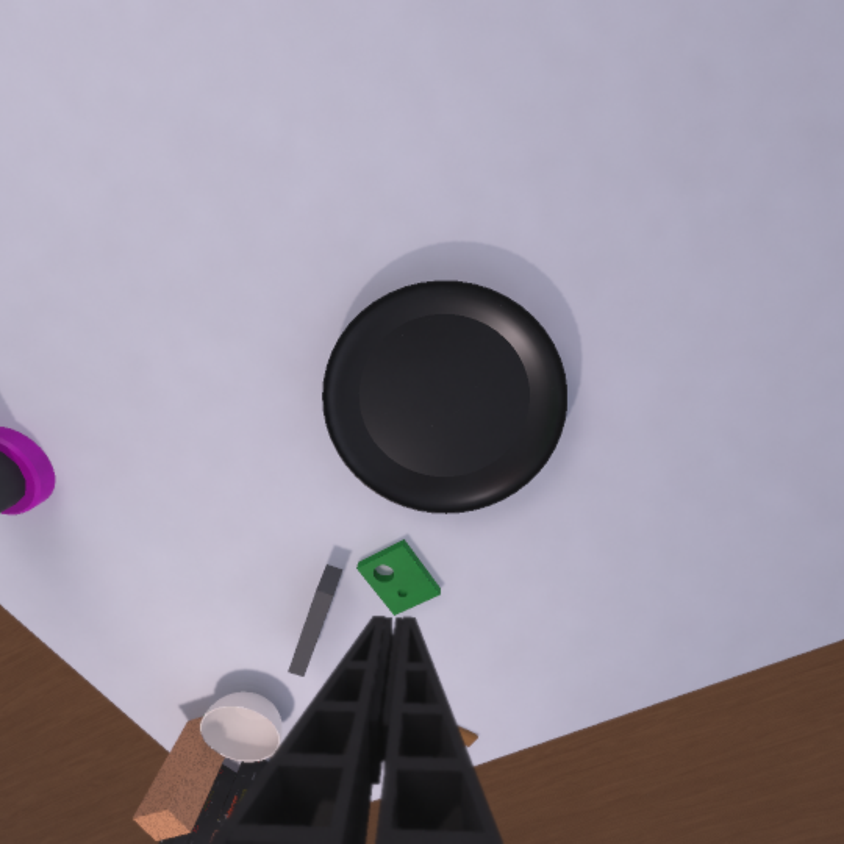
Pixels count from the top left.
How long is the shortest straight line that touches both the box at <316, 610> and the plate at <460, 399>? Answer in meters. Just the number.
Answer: 0.11
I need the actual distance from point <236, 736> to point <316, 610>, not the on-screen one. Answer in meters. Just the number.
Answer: 0.26
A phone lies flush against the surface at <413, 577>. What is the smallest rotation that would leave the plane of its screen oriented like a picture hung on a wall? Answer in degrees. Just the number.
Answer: 89
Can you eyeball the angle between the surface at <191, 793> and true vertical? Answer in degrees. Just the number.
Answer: 0
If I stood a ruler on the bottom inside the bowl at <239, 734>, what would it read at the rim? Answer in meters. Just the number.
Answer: 0.03
